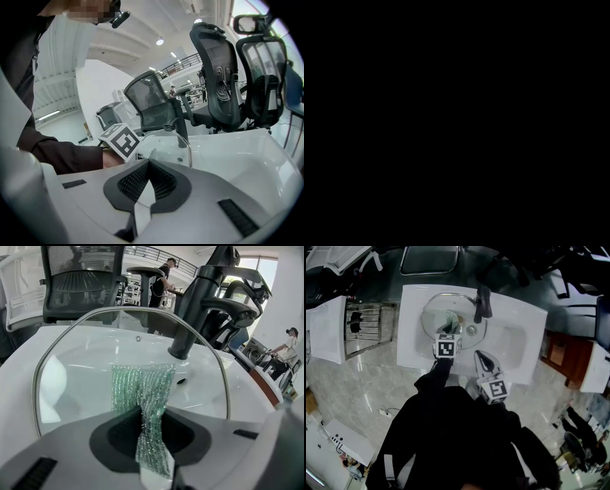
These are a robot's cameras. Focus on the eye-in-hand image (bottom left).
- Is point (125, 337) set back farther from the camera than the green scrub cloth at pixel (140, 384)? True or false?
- true
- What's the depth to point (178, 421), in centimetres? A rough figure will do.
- about 7cm
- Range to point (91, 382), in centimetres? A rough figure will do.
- about 11cm
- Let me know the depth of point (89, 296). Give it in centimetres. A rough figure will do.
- about 32cm
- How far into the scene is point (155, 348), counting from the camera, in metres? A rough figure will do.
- about 0.18m
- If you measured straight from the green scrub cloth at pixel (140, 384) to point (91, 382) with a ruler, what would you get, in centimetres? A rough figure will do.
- about 8cm
